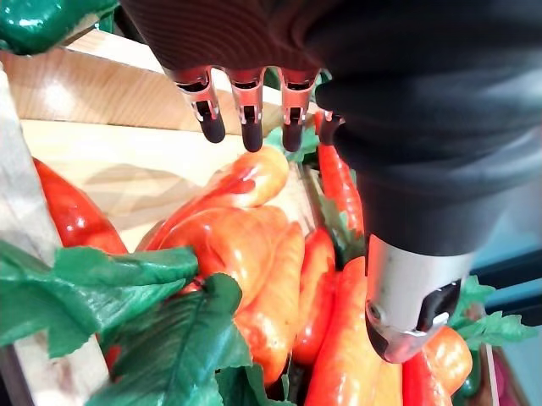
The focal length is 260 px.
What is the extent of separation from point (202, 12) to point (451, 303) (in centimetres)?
10.3

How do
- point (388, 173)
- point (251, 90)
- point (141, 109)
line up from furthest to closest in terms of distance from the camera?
1. point (141, 109)
2. point (251, 90)
3. point (388, 173)

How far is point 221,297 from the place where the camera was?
4.18 inches

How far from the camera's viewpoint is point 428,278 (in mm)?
69

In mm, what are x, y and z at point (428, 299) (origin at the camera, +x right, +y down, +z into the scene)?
(42, 25, 72)

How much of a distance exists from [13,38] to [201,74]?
0.076 metres

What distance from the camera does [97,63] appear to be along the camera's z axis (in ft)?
0.514

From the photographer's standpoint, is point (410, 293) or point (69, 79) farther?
point (69, 79)

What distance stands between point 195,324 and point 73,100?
18.0cm

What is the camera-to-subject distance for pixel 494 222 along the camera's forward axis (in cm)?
6.1

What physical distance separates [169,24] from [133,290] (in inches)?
3.25

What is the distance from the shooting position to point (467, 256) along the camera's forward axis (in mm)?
66

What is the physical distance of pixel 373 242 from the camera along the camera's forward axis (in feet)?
0.246

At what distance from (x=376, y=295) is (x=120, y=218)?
184mm

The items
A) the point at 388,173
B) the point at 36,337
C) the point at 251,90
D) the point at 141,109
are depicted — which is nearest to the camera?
the point at 388,173

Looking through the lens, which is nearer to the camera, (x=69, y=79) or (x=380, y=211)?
(x=380, y=211)

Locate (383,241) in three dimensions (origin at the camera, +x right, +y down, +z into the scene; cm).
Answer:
(2.9, 0.9, 7.1)

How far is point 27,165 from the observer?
96 millimetres

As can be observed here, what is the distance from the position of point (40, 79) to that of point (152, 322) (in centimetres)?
16.0

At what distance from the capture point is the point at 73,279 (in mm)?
75

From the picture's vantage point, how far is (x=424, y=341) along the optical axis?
0.270 ft

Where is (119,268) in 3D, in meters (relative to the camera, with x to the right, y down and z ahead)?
(-0.053, 0.019, 0.085)

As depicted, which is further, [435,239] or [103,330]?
[103,330]
